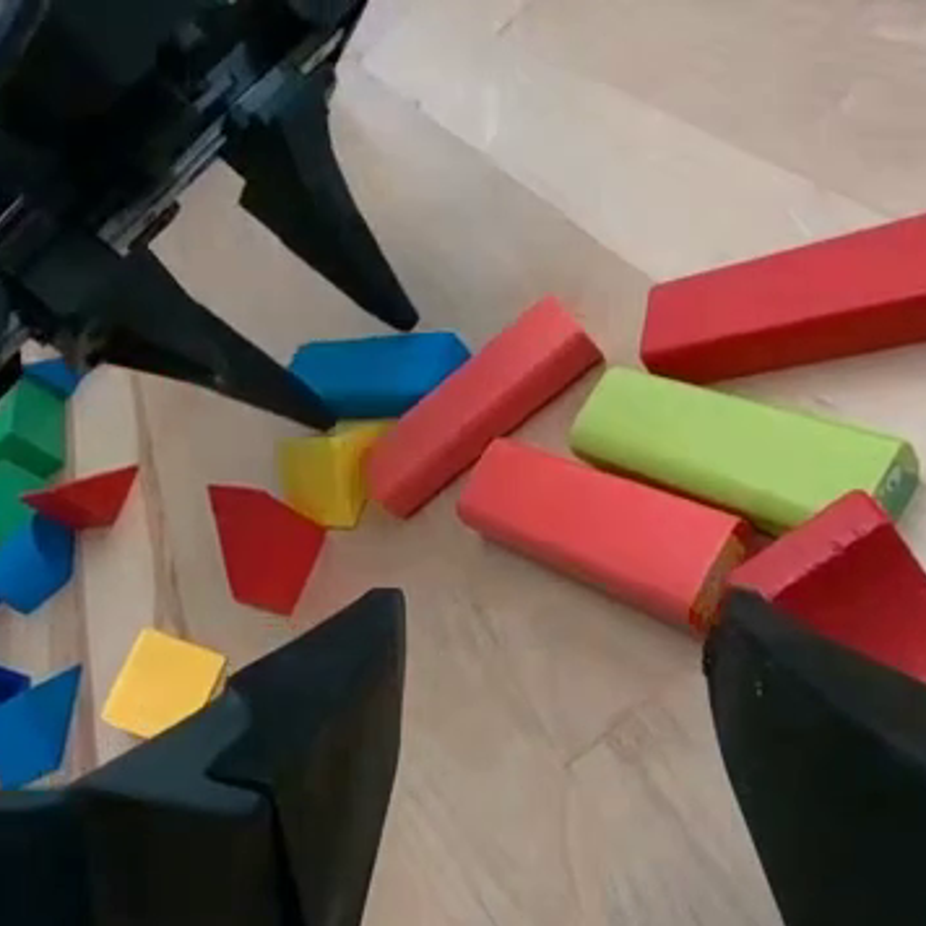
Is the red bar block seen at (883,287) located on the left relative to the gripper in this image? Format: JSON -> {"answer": false}
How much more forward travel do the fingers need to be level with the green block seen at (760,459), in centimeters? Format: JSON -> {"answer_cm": 7.4}
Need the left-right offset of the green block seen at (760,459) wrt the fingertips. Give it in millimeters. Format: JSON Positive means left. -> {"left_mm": -48}
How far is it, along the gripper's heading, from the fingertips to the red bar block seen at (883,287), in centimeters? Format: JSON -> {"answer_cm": 9.1}
